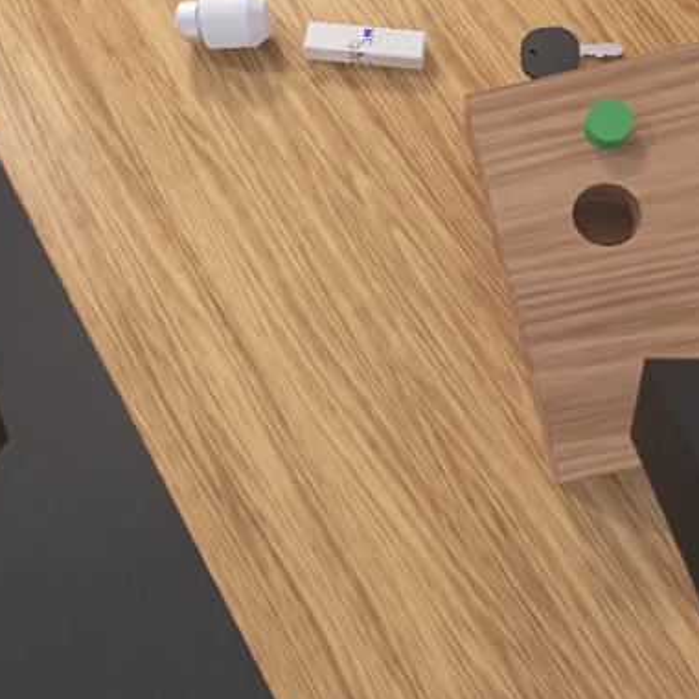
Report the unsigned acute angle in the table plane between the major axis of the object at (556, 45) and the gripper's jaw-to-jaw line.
0 degrees.
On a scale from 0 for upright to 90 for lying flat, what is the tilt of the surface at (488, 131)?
90 degrees.
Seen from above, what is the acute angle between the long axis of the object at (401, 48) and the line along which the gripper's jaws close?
10 degrees.
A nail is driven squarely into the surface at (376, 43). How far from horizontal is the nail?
89 degrees.
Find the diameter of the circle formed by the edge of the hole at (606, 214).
2.8 centimeters.
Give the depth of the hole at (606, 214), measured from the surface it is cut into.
2.1 centimeters.
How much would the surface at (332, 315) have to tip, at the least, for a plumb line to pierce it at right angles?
0 degrees.
